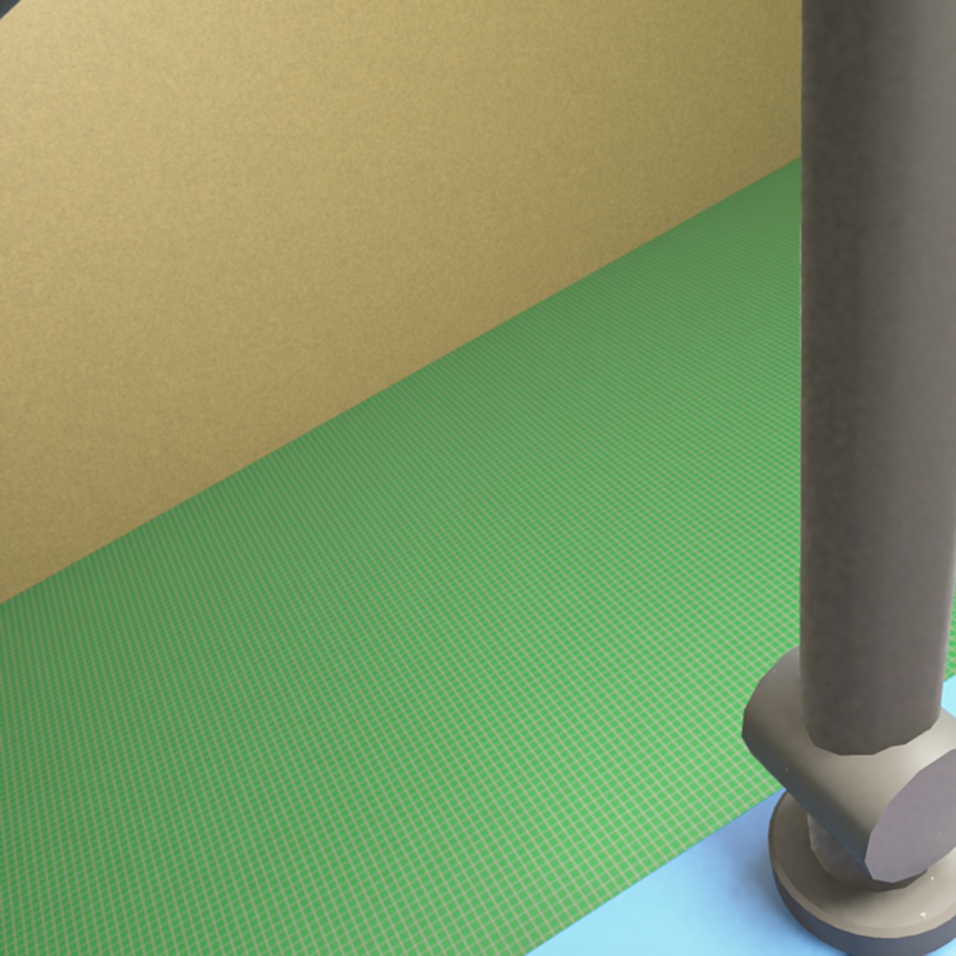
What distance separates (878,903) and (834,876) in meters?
0.030

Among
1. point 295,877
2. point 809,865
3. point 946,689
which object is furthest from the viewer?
point 295,877

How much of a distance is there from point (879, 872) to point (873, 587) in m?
0.185

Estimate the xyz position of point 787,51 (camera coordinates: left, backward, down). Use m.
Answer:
(-0.999, -3.380, -1.378)

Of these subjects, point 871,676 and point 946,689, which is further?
point 946,689

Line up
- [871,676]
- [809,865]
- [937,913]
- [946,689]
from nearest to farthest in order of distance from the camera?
[871,676], [937,913], [809,865], [946,689]

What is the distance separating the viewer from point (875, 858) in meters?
0.568

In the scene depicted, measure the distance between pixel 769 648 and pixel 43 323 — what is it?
1815 millimetres

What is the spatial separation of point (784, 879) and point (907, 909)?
0.240 ft

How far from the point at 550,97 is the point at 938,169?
278.1 cm

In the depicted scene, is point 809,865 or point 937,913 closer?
point 937,913

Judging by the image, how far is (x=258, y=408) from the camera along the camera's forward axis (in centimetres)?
289.9

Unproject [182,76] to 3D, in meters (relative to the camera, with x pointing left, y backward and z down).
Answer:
(0.693, -2.450, -0.939)

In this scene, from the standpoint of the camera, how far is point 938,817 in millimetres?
579

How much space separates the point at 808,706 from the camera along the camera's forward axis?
58.2 centimetres

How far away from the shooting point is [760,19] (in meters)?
3.272

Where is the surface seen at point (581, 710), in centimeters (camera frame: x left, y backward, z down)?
(-19.4, -195.3, 43.4)

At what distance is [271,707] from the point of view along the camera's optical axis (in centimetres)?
217.2

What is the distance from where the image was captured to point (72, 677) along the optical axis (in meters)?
2.419

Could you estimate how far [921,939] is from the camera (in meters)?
0.622

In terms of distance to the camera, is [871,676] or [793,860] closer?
[871,676]

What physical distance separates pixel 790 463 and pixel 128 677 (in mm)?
1568

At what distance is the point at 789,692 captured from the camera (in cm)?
61.3
